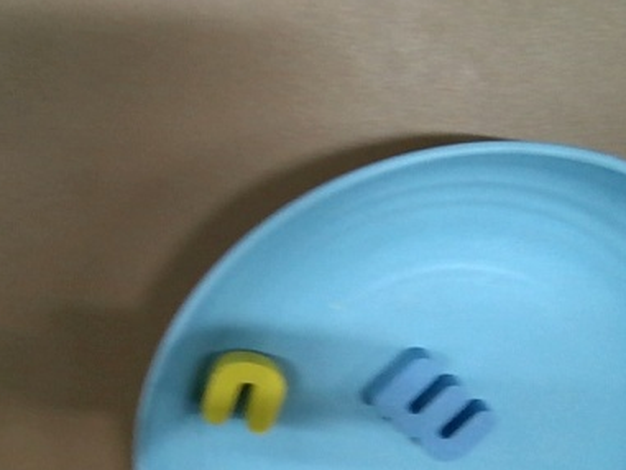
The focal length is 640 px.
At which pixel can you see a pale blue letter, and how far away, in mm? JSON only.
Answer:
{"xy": [431, 406], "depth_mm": 202}

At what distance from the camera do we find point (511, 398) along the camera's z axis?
0.211m

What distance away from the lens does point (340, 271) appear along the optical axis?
0.635 feet

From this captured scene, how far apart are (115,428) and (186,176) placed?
8.8cm

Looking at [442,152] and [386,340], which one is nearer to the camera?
[442,152]

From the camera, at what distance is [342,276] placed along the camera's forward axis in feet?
0.637

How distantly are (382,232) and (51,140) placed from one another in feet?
0.329

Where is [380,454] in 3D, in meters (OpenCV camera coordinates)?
(0.022, 0.073, 0.212)

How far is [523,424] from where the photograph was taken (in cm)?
21.4

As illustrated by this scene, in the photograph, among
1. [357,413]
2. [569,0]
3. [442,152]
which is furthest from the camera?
[357,413]

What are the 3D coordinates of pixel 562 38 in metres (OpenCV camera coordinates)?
(0.069, -0.055, 0.188)

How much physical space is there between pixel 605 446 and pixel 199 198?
0.156 m

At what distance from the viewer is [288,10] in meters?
0.178

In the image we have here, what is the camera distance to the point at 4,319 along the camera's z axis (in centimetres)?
19.0

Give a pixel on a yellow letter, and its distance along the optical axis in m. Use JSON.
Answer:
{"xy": [243, 365], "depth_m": 0.192}

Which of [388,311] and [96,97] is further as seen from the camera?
[388,311]

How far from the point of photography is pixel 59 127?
179mm

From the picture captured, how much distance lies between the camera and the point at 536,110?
193mm

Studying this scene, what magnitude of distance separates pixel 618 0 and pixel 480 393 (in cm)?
12.1
